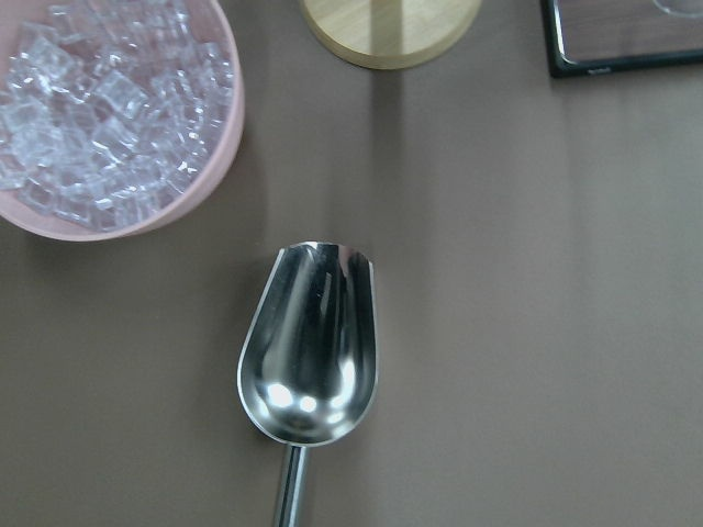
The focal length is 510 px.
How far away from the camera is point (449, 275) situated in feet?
1.294

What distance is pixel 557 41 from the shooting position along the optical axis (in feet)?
1.288

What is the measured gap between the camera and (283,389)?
0.361 meters

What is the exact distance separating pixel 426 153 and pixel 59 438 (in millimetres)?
373

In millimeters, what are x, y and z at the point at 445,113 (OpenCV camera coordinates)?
(74, -119, 406)

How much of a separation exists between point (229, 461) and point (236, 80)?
0.281 meters

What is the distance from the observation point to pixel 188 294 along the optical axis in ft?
1.341

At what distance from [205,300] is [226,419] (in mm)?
95

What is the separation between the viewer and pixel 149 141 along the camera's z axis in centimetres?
36.4

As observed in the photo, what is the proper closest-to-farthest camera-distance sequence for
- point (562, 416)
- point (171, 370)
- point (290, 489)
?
point (290, 489)
point (562, 416)
point (171, 370)

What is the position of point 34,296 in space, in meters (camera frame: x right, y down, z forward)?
(-0.263, 0.029, 0.419)

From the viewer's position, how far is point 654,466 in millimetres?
371

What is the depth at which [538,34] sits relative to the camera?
406 millimetres

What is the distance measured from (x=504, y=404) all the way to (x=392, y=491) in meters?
0.107

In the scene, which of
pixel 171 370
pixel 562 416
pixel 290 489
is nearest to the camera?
pixel 290 489

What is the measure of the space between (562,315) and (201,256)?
286 mm

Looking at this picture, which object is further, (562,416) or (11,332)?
(11,332)

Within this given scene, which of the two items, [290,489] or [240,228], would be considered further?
[240,228]

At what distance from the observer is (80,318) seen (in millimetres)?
414

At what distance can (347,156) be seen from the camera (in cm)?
40.9

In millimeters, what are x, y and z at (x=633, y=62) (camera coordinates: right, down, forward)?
(216, -154, 389)

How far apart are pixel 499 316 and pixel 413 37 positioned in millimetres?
230
